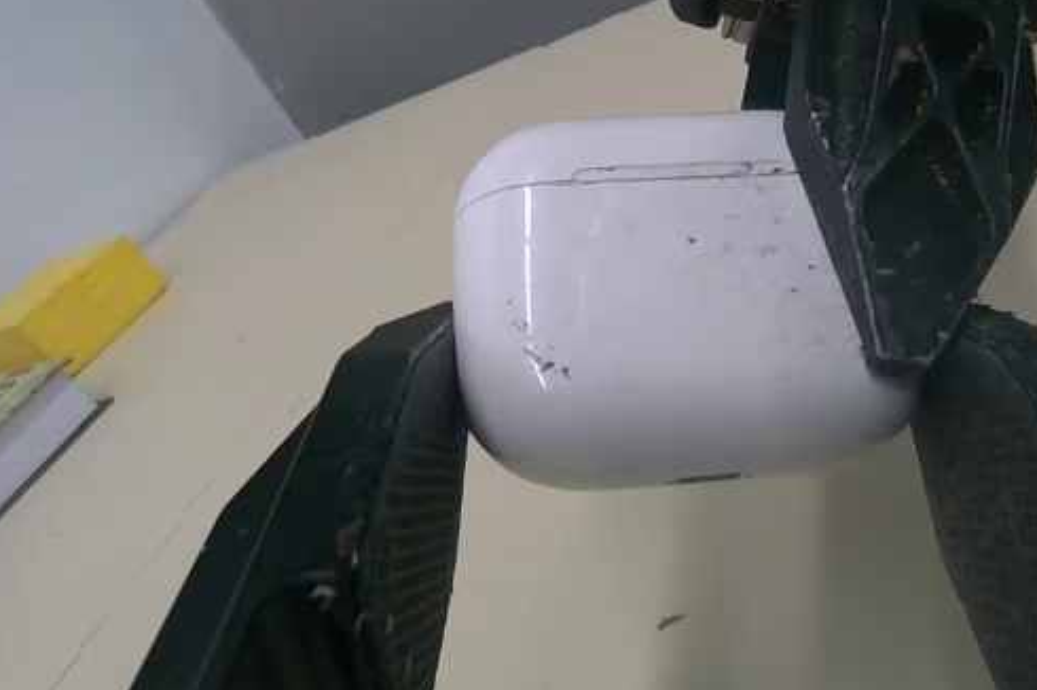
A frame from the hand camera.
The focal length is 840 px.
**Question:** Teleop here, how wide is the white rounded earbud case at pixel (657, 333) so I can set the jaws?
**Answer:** To fit around the white rounded earbud case at pixel (657, 333), the fingers should spread 0.040 metres.

